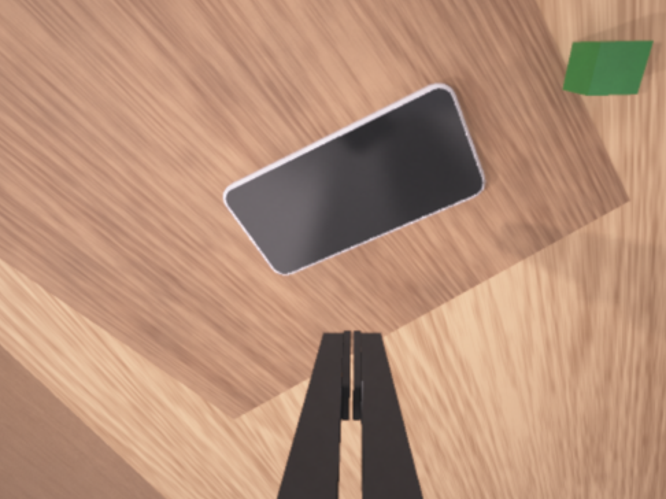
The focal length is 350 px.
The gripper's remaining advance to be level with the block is 10.4 centimetres.
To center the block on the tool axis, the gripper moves 12.7 centimetres right and 7.5 centimetres up.
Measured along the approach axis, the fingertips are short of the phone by 12.1 centimetres.
